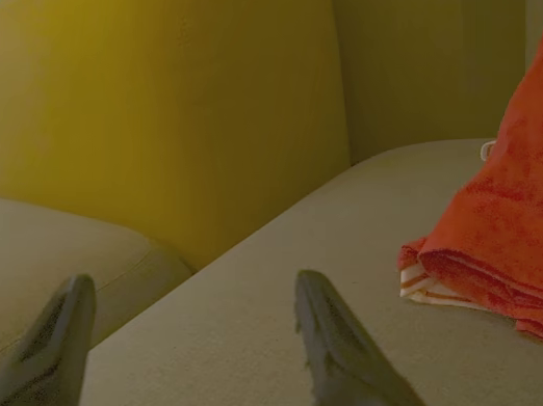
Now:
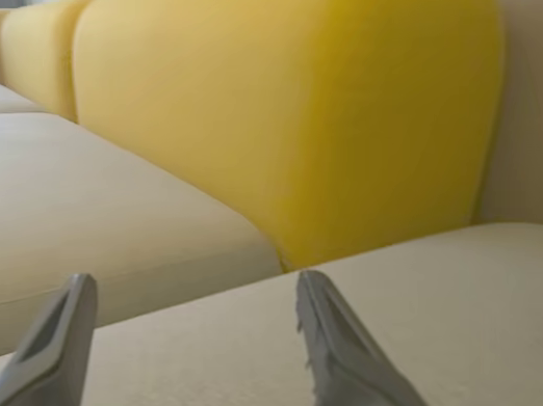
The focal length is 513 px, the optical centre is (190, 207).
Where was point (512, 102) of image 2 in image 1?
[349, 34]
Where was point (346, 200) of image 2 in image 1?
[226, 180]
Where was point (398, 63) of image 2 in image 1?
[229, 28]
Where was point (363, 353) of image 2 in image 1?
on the gripper
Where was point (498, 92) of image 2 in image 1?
[334, 29]
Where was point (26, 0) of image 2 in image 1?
out of view
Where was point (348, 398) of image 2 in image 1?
on the gripper
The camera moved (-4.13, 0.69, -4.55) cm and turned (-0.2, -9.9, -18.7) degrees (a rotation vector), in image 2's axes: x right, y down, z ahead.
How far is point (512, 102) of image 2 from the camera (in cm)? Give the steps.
Same point in image 1: (349, 34)
Lens distortion: small
Without the rotation = (349, 34) rotated by (0.2, 9.9, 18.7) degrees = (505, 98)
Disparity in x = 505 - 512 = -7 px, too small to triangulate
Depth by eye ≈ 66.1 cm
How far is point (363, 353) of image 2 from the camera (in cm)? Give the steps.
Same point in image 1: it moves with the camera, so can't triangulate
Depth by eye ≈ 7.9 cm
